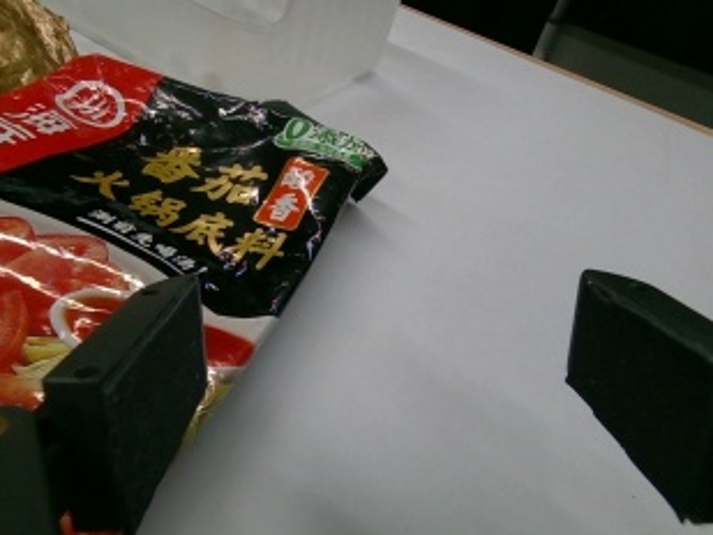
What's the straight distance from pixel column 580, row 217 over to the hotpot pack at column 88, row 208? 0.225 meters
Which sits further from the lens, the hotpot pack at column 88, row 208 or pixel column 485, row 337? pixel column 485, row 337
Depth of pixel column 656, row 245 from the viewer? 0.256 meters
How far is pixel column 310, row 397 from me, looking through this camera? 0.155 meters
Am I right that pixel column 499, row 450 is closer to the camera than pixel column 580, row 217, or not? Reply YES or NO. YES
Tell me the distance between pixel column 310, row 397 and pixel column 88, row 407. 0.100 meters
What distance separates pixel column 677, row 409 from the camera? 0.073 meters
